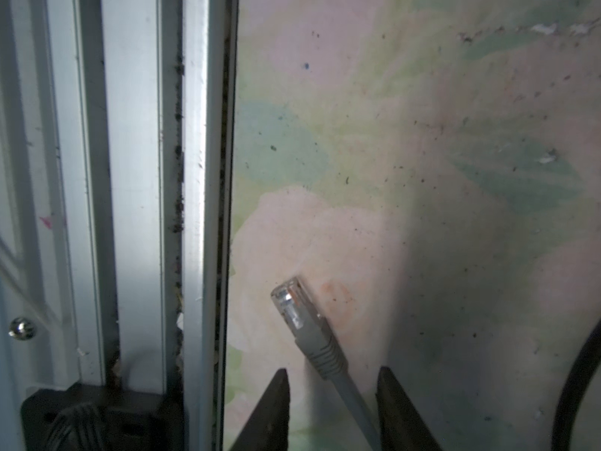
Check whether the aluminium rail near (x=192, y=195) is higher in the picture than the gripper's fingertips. yes
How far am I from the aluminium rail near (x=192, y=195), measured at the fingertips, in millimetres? approx 86 mm
